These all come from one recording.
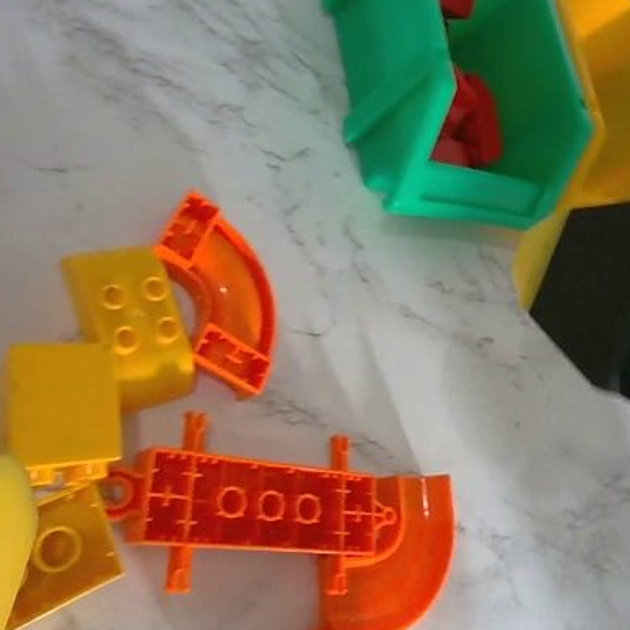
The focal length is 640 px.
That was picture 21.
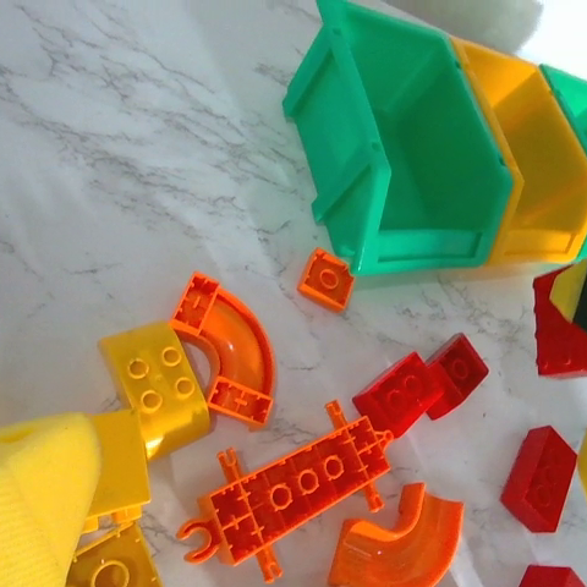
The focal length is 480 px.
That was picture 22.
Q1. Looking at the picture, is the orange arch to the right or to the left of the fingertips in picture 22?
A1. right

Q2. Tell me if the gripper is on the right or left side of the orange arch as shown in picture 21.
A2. right

